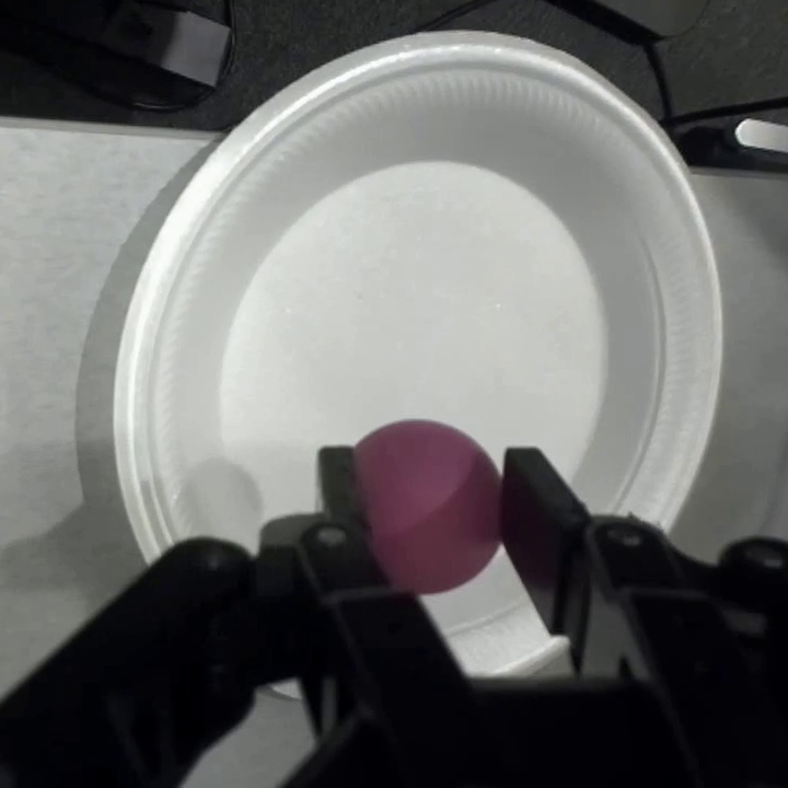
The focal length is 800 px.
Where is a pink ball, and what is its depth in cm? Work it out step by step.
Position in the image: (428, 474)
Endpoints: (416, 420), (450, 587)
Size in the image = sqrt((450 - 416)**2 + (587 - 420)**2) = 170 px
True size ~ 4.1 cm
Depth = focal length * true size / size in the image = 800 * 4.1 / 170 = 19.3 cm
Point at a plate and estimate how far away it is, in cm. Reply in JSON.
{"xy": [432, 250], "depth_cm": 27.4}
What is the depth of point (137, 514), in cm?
23.7
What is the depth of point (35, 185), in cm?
23.2
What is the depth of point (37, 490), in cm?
25.0
